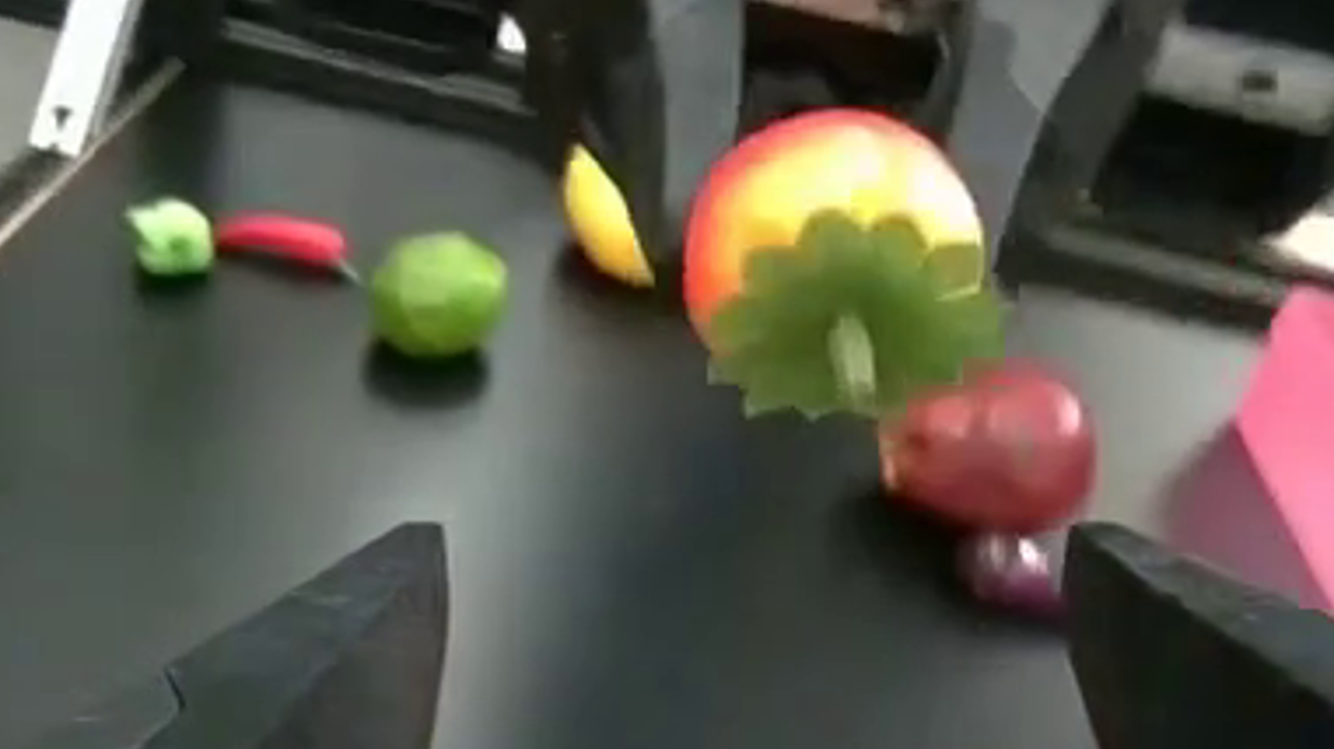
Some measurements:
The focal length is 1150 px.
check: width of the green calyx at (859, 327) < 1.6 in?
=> yes
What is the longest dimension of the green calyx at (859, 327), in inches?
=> 1.1 in
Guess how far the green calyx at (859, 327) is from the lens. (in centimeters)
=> 11.3 cm
